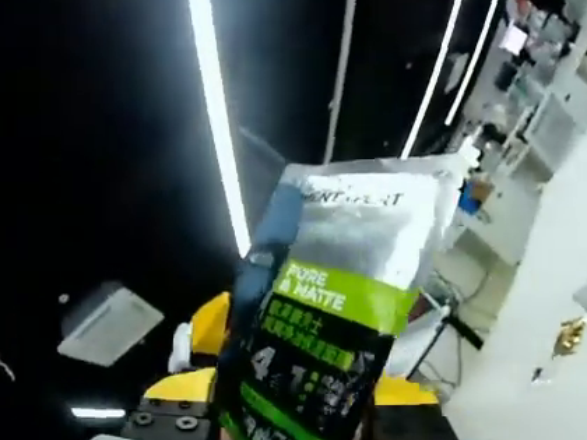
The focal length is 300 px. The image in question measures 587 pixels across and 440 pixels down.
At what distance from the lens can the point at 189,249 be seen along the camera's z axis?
294.8cm

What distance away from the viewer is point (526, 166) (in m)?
1.874

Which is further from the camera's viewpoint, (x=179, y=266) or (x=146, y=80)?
(x=179, y=266)

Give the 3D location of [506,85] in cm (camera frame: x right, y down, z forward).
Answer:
(312.0, -200.5, 314.5)

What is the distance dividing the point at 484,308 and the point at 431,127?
370.0 centimetres

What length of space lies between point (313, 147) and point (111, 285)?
275.8 centimetres

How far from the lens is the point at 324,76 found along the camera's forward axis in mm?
2924

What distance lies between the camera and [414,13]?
10.172 feet

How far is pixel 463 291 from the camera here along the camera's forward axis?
3.189 meters

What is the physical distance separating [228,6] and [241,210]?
1.873 metres

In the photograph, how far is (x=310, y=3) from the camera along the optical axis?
2220 mm

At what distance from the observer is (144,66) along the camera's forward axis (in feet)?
5.430

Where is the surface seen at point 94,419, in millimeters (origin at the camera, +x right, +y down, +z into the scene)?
(-3118, 3112, 3033)

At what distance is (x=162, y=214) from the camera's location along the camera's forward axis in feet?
8.134

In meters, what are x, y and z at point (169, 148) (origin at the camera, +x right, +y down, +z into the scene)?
(-0.989, -0.588, 2.186)

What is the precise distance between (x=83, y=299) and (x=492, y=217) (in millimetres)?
3894

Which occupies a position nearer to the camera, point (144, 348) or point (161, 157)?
point (161, 157)

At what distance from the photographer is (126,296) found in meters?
2.247

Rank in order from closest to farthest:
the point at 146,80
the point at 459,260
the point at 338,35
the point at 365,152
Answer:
the point at 146,80
the point at 338,35
the point at 459,260
the point at 365,152

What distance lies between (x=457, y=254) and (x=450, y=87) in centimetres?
329.5

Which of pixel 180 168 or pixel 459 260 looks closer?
pixel 180 168

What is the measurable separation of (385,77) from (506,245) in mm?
2636

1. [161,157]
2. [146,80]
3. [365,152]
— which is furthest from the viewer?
[365,152]
